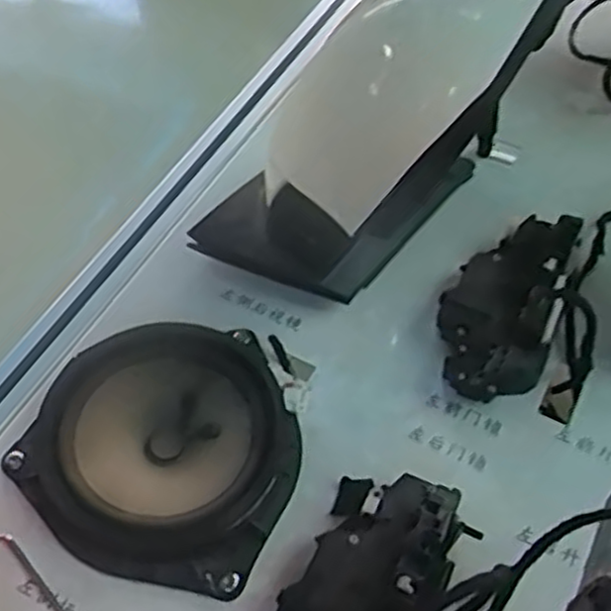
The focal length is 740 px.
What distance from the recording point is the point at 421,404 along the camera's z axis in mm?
526

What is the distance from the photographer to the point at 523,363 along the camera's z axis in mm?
495

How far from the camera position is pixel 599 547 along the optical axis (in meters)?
0.353

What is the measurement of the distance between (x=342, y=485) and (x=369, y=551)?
0.212ft

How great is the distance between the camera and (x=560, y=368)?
56.5 centimetres

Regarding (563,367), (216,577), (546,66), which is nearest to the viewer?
(216,577)

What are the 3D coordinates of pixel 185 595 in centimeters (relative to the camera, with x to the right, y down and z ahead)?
(-7.3, 17.6, 43.4)

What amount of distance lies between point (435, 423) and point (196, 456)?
16.5 centimetres

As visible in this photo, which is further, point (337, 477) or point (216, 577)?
point (337, 477)

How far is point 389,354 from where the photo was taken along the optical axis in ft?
1.801

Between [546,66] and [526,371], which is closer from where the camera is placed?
[526,371]

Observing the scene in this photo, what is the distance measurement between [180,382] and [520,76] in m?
0.440

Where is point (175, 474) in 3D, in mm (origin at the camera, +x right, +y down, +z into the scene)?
(-84, 110, 468)

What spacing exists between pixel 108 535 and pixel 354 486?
15.9 centimetres

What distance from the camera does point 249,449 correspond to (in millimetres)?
479

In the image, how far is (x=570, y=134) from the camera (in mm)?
700

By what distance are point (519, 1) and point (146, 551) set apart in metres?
0.351

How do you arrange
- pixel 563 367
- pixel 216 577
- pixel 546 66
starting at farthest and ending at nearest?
1. pixel 546 66
2. pixel 563 367
3. pixel 216 577

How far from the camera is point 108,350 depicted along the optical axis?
50.7 cm

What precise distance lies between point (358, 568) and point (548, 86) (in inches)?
19.56

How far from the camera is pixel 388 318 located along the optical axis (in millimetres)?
569

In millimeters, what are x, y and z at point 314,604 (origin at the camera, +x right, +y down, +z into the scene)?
(5, 168, 406)

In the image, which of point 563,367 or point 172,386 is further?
point 563,367
